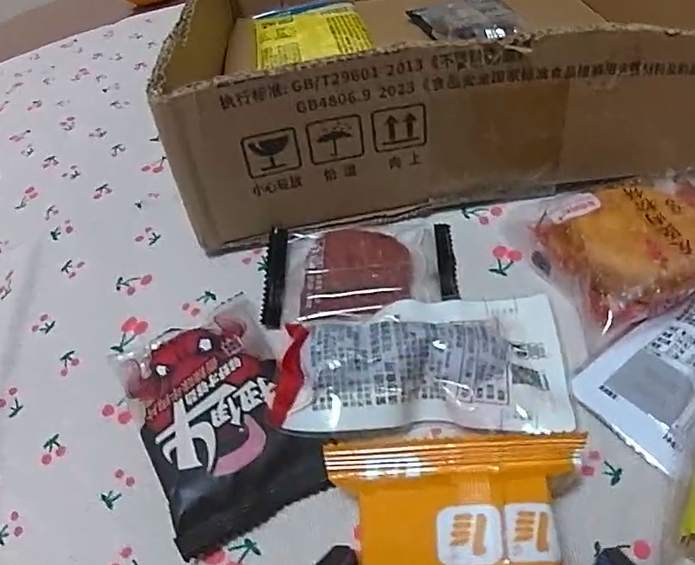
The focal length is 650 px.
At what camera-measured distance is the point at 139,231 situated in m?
0.290

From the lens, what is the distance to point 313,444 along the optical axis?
18.6cm

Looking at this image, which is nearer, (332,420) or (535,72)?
(332,420)

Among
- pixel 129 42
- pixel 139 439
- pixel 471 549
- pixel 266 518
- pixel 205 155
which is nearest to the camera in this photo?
pixel 471 549

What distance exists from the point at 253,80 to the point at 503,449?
0.479 feet

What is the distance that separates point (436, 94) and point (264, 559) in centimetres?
16.8

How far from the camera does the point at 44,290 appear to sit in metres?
0.273

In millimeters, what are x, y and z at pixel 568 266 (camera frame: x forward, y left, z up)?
(224, -79, 7)

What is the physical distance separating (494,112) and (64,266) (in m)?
0.199

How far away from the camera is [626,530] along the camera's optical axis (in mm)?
162

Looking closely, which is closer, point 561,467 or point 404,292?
point 561,467

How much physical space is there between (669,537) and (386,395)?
9.5 centimetres

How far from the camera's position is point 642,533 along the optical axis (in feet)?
0.527

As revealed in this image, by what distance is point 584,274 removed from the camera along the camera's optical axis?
217 mm

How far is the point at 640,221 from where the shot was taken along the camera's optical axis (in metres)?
0.222

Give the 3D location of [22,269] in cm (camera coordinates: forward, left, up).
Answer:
(28.5, 15.8, 1.3)

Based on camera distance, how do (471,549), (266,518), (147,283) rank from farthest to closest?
(147,283)
(266,518)
(471,549)

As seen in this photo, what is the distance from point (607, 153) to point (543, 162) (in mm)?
29

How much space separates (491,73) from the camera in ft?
0.737

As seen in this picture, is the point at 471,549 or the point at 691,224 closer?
the point at 471,549

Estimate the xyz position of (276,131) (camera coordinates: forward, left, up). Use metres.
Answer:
(0.231, 0.027, 0.055)

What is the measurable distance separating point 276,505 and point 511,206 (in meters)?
0.159

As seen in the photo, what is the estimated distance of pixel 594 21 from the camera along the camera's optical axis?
0.377 m
